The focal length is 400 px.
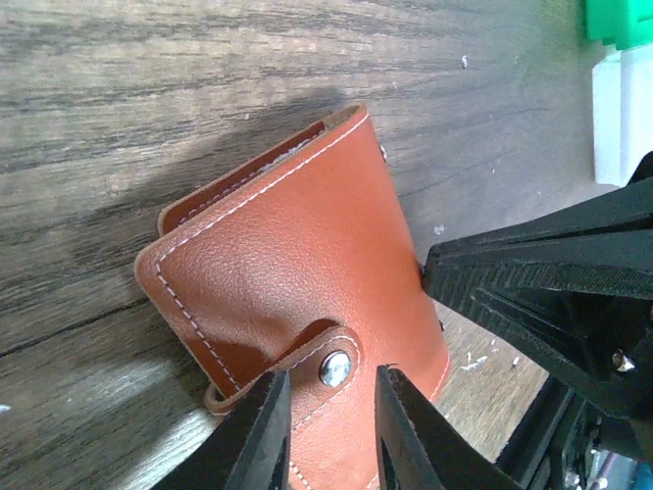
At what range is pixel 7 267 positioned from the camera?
0.231 feet

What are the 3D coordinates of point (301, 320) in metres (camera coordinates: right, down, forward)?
(-0.007, 0.018, 0.100)

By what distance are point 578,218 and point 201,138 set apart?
112mm

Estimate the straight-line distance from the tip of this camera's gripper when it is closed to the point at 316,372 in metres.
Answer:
0.008

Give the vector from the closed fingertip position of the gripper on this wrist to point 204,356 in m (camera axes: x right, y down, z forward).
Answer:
(-0.027, -0.012, -0.011)

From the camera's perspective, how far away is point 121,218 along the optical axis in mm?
83

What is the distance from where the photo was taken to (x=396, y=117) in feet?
0.48

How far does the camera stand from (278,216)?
0.09m

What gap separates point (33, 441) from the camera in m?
0.07

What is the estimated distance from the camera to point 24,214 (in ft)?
0.23

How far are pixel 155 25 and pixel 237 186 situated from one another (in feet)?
0.12

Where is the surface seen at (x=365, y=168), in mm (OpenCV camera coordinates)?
(10, -22, 112)

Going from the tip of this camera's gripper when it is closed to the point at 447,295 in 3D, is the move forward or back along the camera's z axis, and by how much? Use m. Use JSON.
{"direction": "forward", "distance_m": 0.038}

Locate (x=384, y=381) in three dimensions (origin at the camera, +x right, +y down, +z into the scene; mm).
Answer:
(11, 28, 85)

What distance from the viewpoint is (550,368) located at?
131 millimetres

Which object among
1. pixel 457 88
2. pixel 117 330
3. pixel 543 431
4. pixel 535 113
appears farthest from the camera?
pixel 543 431

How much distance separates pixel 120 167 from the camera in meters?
0.08

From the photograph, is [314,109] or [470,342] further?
[470,342]

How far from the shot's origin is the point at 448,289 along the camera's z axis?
13.2 cm

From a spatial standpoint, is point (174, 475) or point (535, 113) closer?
point (174, 475)

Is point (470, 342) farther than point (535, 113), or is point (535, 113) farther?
point (535, 113)

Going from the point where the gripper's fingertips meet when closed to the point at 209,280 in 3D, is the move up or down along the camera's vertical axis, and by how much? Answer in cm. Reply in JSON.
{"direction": "up", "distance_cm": 2.8}

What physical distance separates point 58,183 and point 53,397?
0.04 meters

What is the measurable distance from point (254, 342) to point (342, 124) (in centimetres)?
6.0

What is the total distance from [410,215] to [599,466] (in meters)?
0.41

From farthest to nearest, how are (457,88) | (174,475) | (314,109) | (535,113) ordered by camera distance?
(535,113), (457,88), (314,109), (174,475)

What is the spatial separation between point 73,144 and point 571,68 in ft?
1.09
